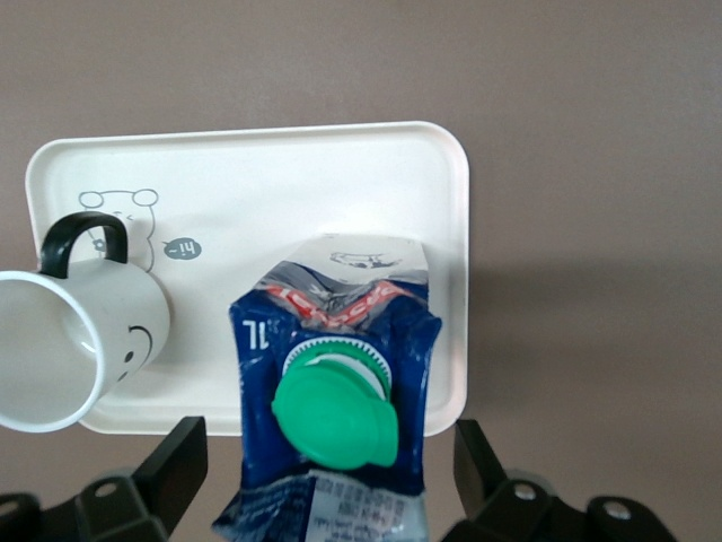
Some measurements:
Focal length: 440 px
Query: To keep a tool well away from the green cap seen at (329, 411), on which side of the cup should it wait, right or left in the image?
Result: Left.
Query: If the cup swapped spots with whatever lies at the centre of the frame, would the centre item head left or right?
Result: Left.
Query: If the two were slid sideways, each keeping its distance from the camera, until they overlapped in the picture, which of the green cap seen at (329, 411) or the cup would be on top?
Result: The green cap.
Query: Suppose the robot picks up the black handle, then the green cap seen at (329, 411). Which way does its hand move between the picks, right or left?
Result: Right.
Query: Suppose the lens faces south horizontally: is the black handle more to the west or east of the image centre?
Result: East.
